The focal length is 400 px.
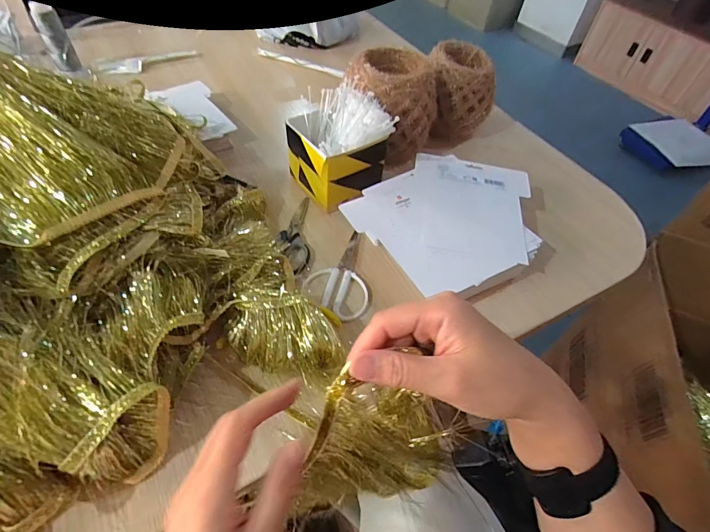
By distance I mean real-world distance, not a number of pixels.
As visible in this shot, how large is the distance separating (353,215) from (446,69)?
0.325 meters

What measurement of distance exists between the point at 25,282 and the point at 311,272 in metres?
0.284

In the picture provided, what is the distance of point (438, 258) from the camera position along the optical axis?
463mm

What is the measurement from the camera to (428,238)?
0.484 meters

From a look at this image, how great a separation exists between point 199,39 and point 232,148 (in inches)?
17.93

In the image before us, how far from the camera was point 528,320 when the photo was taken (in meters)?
0.478

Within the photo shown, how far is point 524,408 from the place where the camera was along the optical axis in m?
0.233

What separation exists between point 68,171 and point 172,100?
37.2 cm

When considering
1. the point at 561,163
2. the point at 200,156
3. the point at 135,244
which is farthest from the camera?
the point at 561,163

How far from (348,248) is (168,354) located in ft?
0.811

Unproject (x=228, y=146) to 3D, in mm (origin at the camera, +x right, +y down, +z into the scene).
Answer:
(-210, -198, 657)

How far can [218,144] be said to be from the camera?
2.147ft

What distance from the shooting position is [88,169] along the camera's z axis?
1.271 ft

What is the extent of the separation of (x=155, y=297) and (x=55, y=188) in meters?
0.139

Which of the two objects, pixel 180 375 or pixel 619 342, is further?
pixel 619 342

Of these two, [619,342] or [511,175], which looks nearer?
[511,175]

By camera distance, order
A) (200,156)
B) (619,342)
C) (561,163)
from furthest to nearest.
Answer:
(619,342)
(561,163)
(200,156)

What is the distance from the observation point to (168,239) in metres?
0.422

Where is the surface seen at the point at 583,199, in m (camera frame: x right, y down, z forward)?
(0.380, -0.111, 0.657)

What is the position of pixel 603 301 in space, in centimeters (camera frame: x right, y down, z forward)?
(53.3, 7.6, 84.9)

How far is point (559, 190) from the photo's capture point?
669 millimetres

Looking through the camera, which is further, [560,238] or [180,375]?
[560,238]

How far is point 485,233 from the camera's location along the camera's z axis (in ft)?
1.646
